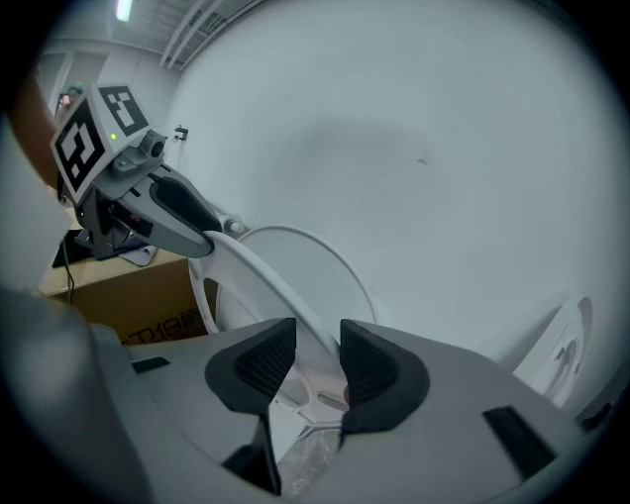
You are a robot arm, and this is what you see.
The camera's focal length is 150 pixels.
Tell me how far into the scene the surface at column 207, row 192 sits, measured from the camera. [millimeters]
Depth: 718 mm.
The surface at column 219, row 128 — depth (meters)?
Estimated at 0.616 m.
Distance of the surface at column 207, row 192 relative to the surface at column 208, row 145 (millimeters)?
That's roughly 316 mm.
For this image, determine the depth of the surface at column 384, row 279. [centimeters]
Maybe 37.5 cm.
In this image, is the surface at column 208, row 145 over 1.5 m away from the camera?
No
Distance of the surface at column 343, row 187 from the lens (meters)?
I'd say 0.384 m.
